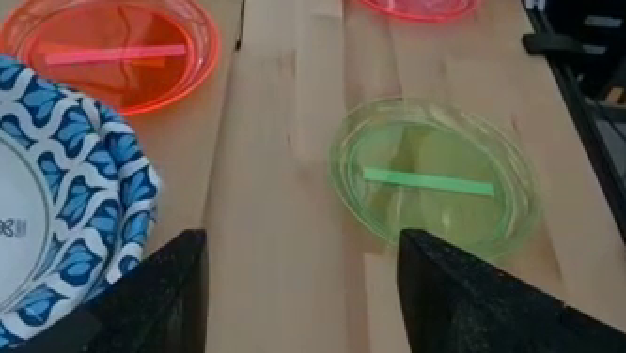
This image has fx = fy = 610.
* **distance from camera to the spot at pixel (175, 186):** 37.1 cm
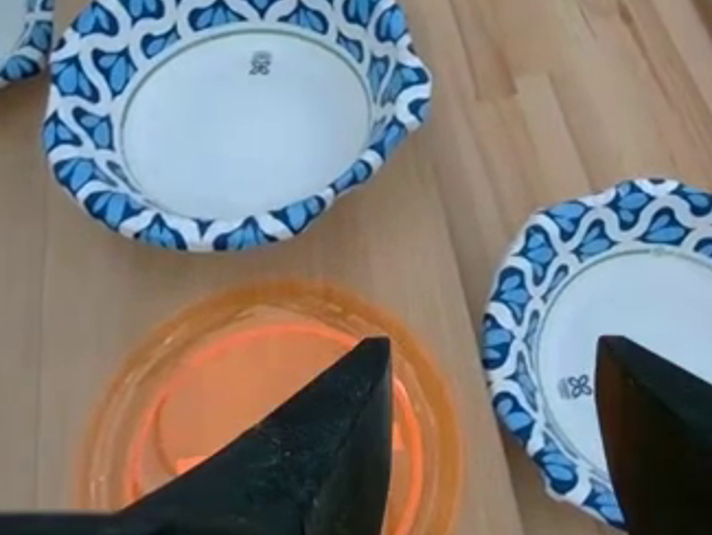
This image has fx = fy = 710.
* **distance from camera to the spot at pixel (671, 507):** 7.9 cm
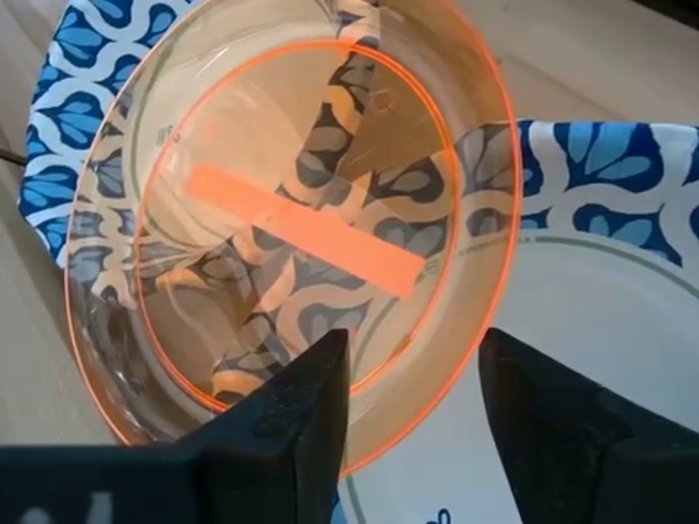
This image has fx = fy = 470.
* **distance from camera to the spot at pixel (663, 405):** 12.3 cm
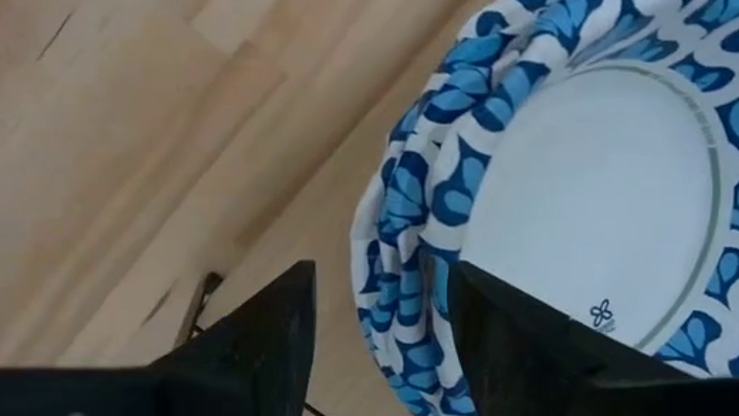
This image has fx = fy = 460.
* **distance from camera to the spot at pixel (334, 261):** 24.1 cm
